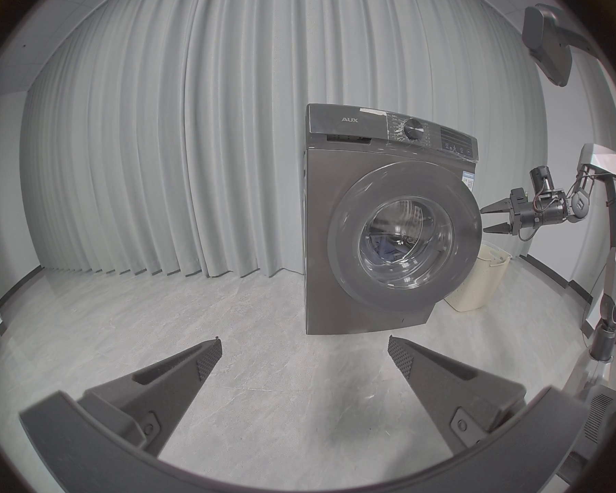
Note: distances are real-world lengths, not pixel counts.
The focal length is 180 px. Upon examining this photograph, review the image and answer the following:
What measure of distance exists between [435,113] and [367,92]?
19.33 inches

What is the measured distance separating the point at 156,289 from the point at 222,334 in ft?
2.31

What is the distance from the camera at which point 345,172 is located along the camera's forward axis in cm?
46.0

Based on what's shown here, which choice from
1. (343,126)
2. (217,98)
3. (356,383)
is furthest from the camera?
(217,98)

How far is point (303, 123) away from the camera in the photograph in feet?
2.63

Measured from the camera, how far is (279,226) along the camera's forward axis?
1077 mm

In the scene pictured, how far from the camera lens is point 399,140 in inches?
16.33

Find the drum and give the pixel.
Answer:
(383, 246)

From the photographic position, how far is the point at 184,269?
1.07 m

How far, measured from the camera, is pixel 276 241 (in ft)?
3.62

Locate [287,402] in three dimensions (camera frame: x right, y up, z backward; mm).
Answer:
(-63, -513, -462)

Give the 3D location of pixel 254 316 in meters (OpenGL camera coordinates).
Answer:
(-0.264, -0.349, -0.832)

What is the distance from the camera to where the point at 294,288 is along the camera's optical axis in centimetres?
104.9

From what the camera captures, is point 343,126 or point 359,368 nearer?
point 343,126

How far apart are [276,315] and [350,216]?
24.33 inches

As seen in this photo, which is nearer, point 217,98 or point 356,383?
point 356,383

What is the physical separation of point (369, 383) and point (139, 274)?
1740 millimetres

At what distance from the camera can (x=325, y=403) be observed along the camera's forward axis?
46.4 cm
